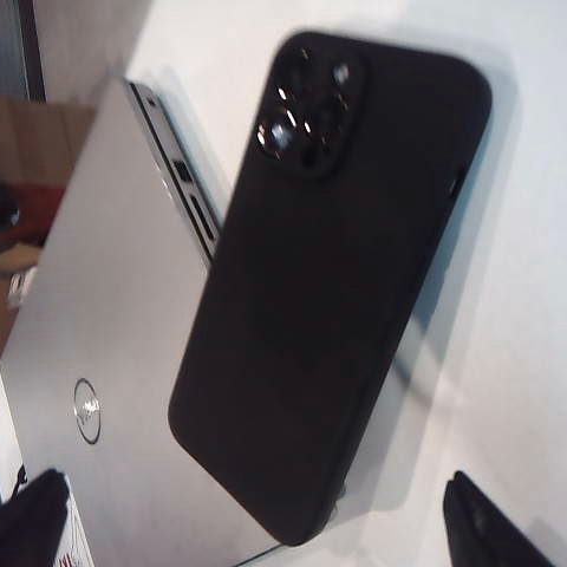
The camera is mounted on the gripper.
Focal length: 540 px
Q1. the fingertips are the origin. camera axes are x right, y forward, z up. where is the phone, in m?
A1. (0.026, 0.066, 0.082)

Q2. Estimate where the laptop is relative to the camera in 3D, returning x, y, z in m with axes x right, y forward, z up.
A2. (-0.128, 0.316, -0.046)

